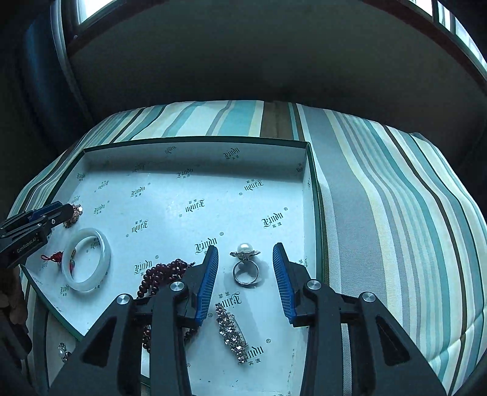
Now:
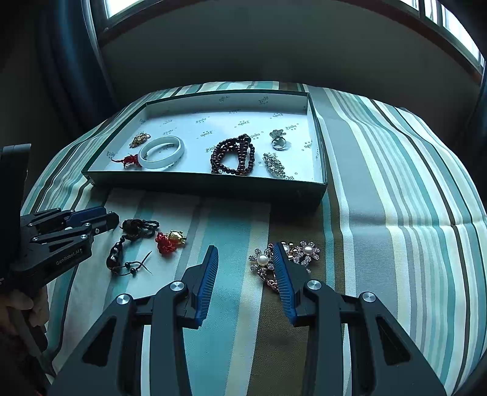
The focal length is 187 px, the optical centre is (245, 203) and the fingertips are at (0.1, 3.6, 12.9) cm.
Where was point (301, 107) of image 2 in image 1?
[294, 164]
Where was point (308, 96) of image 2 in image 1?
[307, 148]
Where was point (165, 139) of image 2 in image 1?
[90, 231]
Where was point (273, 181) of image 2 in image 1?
out of view
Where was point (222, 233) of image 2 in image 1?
out of view
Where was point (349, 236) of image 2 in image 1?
out of view
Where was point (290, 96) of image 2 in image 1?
[277, 148]
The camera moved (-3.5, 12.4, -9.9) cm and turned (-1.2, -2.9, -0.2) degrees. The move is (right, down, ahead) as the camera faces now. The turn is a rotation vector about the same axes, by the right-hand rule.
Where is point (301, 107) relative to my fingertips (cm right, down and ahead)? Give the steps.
In image 1: (294, 164)
Lens distortion: too large to triangulate
Depth by eye ~ 27.8 cm
Right of the camera ~ 9.5 cm
Down from the camera ~ -16.5 cm
From the fingertips = (right, down, depth) - fingertips = (9.5, -16.5, 27.8) - (0.1, 3.6, 12.9) = (9.4, -20.1, 14.9) cm
Between the fingers? no
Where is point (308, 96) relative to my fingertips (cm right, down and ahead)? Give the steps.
In image 1: (307, 148)
Lens distortion: too large to triangulate
Depth by eye ~ 25.7 cm
Right of the camera ~ 10.3 cm
Down from the camera ~ -17.6 cm
From the fingertips = (right, down, depth) - fingertips = (10.3, -17.6, 25.7) - (0.1, 3.6, 12.9) = (10.2, -21.2, 12.8) cm
Between the fingers? no
